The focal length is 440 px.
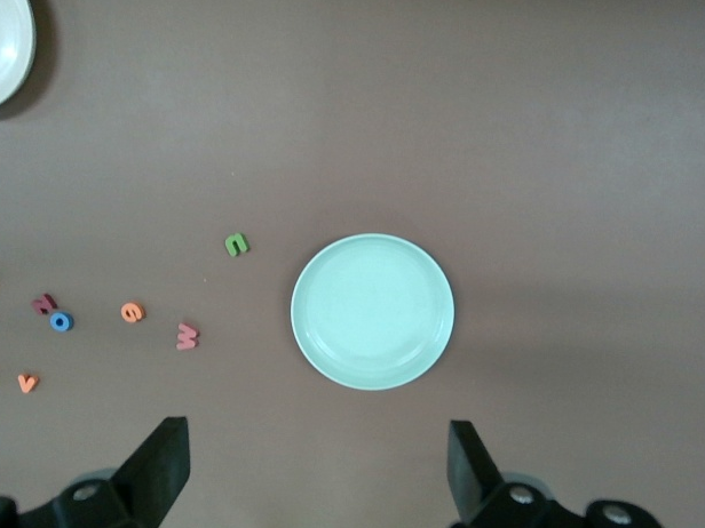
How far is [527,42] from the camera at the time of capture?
49.7 centimetres

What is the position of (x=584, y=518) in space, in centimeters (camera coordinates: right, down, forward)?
(5.4, 5.9, 10.1)

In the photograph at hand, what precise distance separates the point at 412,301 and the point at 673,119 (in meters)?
0.365

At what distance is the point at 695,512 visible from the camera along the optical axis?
598 millimetres

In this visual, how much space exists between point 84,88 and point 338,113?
1.006ft

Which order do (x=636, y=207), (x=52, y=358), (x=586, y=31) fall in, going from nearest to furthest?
(x=586, y=31) < (x=636, y=207) < (x=52, y=358)

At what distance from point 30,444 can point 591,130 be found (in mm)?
854

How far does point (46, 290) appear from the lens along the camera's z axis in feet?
1.900

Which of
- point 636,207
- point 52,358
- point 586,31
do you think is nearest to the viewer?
point 586,31

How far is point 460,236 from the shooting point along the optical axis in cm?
54.1

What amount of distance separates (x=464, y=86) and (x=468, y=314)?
0.899ft

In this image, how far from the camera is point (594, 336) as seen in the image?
1.831 feet

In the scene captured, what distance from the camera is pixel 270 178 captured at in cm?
53.8

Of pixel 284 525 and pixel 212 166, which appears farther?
pixel 284 525

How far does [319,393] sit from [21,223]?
1.457 feet

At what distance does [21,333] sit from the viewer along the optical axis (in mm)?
592

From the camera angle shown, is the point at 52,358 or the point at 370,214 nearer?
the point at 370,214

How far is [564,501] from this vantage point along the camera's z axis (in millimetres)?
604

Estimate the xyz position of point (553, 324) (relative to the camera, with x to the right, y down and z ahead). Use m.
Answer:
(0.254, 0.076, 0.557)

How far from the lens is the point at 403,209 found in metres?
0.538

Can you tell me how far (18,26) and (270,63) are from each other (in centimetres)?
29.0

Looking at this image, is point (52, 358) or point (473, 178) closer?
point (473, 178)

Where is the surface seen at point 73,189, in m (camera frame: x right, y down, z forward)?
(-0.349, -0.094, 0.552)
